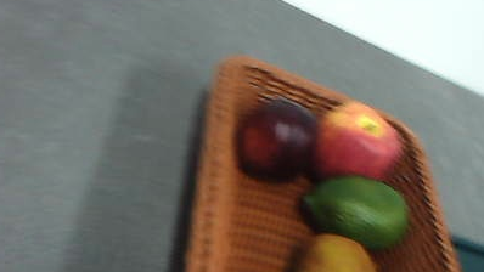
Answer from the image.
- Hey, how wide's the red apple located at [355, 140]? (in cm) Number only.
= 7.1
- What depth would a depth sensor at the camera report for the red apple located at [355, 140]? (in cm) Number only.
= 42.7
